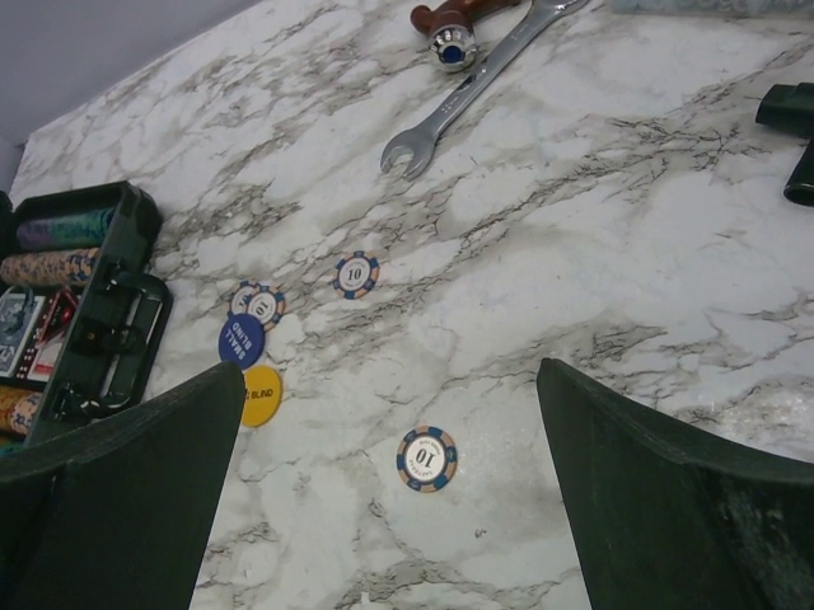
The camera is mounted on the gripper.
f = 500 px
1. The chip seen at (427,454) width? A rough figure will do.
Close to 4cm.
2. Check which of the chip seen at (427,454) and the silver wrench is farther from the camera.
Probably the silver wrench.
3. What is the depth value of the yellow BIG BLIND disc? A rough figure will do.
Around 39cm.
